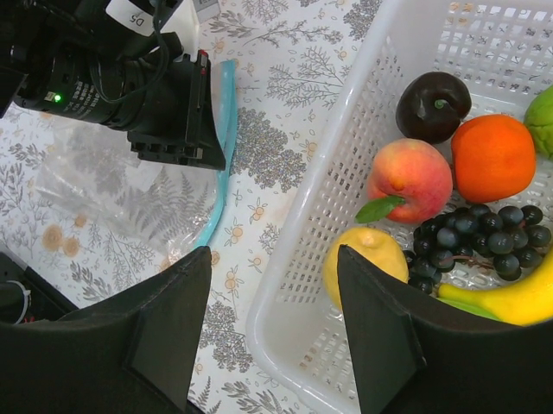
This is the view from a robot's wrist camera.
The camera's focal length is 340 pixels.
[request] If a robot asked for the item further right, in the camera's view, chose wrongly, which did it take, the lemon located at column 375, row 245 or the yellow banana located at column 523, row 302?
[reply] the lemon
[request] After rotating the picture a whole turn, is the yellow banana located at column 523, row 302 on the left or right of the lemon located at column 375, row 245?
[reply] right
